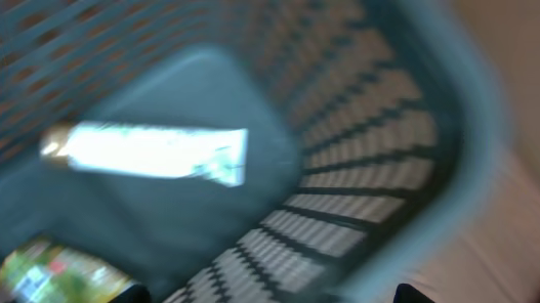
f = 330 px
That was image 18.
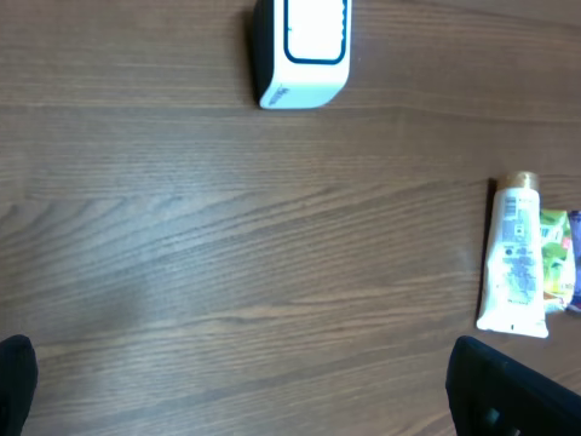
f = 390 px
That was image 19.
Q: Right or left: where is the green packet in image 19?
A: Right.
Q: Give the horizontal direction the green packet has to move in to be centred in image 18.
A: Right.
